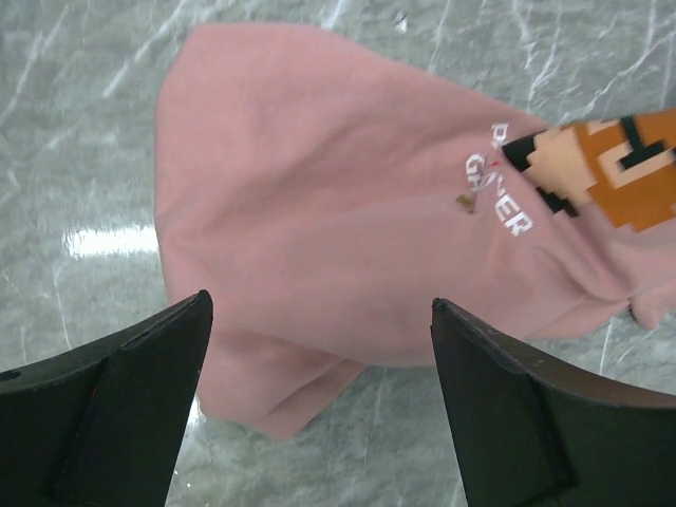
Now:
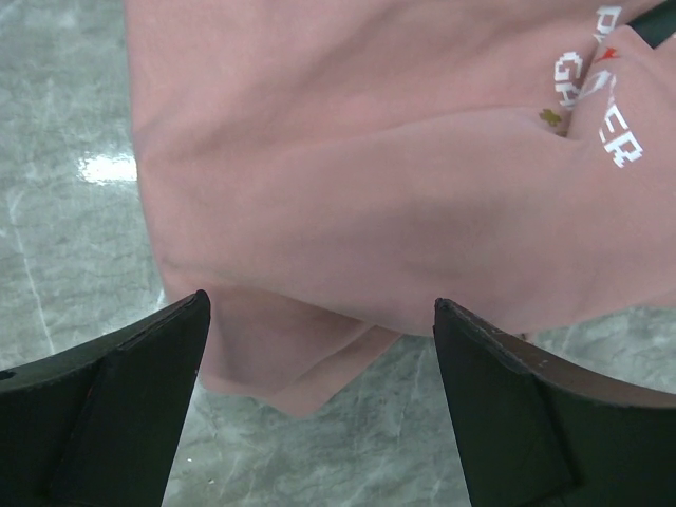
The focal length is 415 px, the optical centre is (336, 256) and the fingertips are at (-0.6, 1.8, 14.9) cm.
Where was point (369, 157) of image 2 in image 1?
[330, 233]
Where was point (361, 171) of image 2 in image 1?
[325, 243]
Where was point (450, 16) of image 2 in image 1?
[387, 132]
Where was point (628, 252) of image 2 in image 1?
[525, 297]
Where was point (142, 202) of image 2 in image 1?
[162, 268]
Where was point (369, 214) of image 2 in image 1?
[331, 274]
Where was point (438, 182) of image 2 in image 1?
[381, 249]
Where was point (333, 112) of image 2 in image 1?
[305, 201]
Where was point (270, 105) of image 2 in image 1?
[258, 196]
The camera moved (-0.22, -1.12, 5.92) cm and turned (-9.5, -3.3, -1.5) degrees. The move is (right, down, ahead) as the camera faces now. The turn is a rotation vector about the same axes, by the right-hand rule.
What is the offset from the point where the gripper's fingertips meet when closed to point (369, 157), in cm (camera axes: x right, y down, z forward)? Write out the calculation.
Same point in image 1: (330, 233)
Lens distortion: small
Without the rotation = (330, 233) rotated by (9.5, 3.3, 1.5) degrees = (356, 163)
Shift in x = 356 - 369 = -13 px
Pixels from centre = 356 - 336 = 20 px
Depth = (focal length * move right - pixels from centre * move ahead) / shift = (415 * (-0.22) - 20 * 5.92) / (-13) = (-91.3 - 118.4) / (-13) = -209.7 / (-13) = 16.1 cm
Right of the camera = (x - centre x) * depth / focal length = (369 - 336) * 16.1 / 415 = 1.3 cm
Down from the camera = (y - centre y) * depth / focal length = (157 - 256) * 16.1 / 415 = -3.8 cm
From the fingertips = (right, down, depth) - fingertips = (1.3, -3.8, 16.1) - (-0.6, 1.8, 14.9) = (1.9, -5.6, 1.2) cm
Between the fingers? no
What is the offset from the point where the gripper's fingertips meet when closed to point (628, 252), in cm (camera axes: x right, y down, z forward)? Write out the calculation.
Same point in image 1: (525, 297)
Lens distortion: small
Without the rotation = (525, 297) rotated by (9.5, 3.3, 1.5) degrees = (554, 234)
Shift in x = 554 - 628 = -74 px
Pixels from centre = 554 - 336 = 218 px
Depth = (focal length * move right - pixels from centre * move ahead) / shift = (415 * (-0.22) - 218 * 5.92) / (-74) = (-91.3 - 1290.56) / (-74) = -1381.86 / (-74) = 18.7 cm
Right of the camera ≈ 13.4 cm
Down from the camera ≈ -0.2 cm
From the fingertips = (right, down, depth) - fingertips = (13.4, -0.2, 18.7) - (-0.6, 1.8, 14.9) = (14.0, -2.0, 3.8) cm
Between the fingers? no
